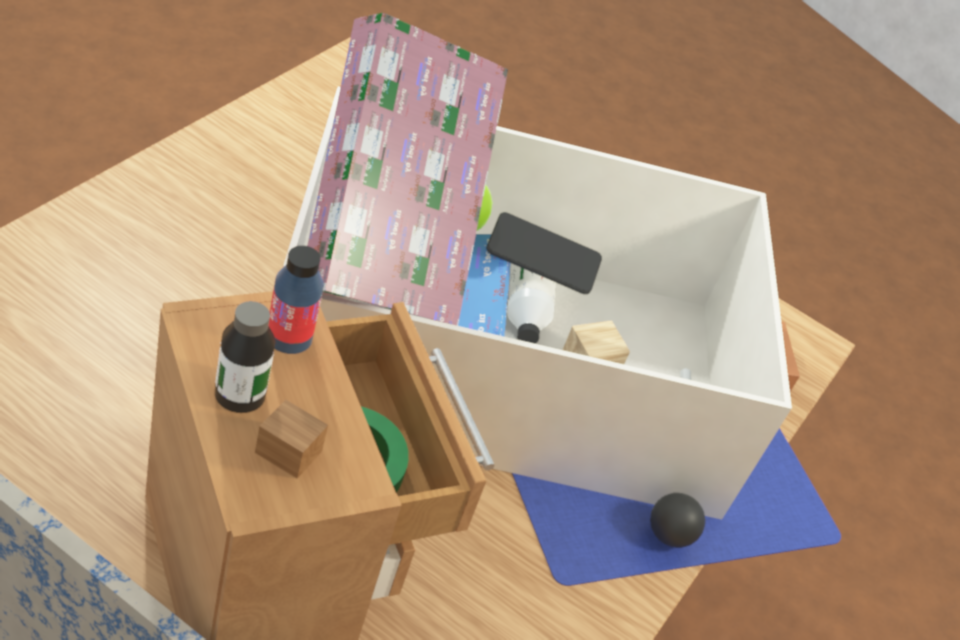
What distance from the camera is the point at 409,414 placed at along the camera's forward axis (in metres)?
1.284

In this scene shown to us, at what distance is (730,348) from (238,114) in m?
0.831

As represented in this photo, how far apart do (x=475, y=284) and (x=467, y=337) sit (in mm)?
184

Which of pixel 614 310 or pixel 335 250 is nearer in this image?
pixel 335 250

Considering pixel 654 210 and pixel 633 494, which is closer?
pixel 633 494

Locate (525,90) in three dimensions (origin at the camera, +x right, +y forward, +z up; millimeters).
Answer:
(121, 3332, 608)

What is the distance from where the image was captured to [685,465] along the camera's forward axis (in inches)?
60.16

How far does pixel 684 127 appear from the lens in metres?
3.387

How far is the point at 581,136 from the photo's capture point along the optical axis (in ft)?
10.644

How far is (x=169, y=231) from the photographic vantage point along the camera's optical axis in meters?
1.725

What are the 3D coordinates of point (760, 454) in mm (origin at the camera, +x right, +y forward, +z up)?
(335, 1502, -161)

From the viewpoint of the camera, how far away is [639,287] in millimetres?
1860

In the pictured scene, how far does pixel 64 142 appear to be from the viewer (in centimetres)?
276.4

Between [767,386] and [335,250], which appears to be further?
[767,386]

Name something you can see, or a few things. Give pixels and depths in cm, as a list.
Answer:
- ball (677, 520): 150.0 cm

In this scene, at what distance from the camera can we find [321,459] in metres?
1.129

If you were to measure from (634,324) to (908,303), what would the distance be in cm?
151.4

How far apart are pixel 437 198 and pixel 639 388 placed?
31.8 cm
